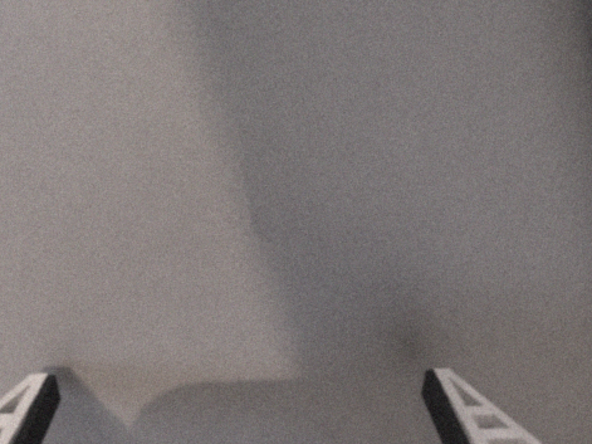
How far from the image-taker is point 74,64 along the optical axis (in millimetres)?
80

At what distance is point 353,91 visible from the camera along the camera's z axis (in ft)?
0.286

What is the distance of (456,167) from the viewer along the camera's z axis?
0.096 metres

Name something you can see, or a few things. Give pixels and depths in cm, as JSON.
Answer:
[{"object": "tray", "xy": [265, 213], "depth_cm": 9.5}]

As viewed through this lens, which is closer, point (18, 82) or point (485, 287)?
point (18, 82)

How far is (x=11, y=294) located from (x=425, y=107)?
0.294ft

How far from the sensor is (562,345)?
118 mm

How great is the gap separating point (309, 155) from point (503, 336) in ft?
0.211

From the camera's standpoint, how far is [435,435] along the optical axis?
0.126 meters

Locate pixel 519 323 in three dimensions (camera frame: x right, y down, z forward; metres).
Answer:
(0.051, 0.023, 0.114)

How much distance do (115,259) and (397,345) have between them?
6.6 centimetres

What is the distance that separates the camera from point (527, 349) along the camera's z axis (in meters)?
0.117

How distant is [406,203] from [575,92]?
0.036 metres

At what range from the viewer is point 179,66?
0.082 m

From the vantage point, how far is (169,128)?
3.38 inches

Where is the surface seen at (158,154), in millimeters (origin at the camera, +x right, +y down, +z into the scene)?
(-25, -12, 88)
